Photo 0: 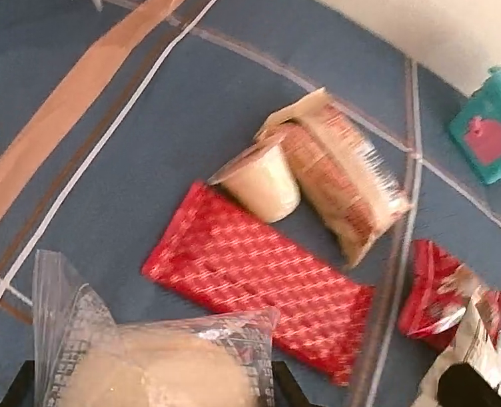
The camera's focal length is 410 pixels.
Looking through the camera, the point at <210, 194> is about 21.5cm away.
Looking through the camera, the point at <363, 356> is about 21.4cm away.
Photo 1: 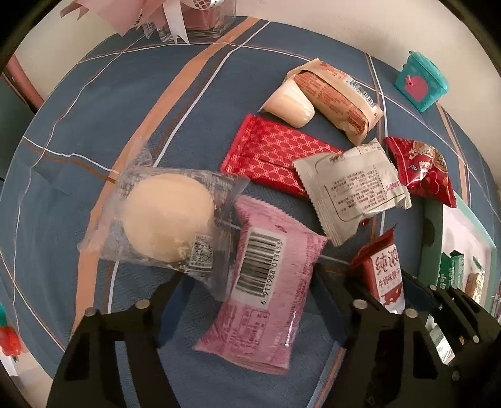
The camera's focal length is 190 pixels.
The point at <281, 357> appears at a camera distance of 8.3cm.
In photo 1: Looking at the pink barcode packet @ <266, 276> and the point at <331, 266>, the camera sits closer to the pink barcode packet @ <266, 276>.
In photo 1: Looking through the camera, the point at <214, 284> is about 9.7cm away.
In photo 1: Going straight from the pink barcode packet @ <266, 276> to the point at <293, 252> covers 1.9cm.
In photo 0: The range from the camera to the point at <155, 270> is 18.6cm.
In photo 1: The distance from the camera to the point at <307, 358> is 11.2cm.
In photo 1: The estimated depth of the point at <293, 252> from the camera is 9.7cm.
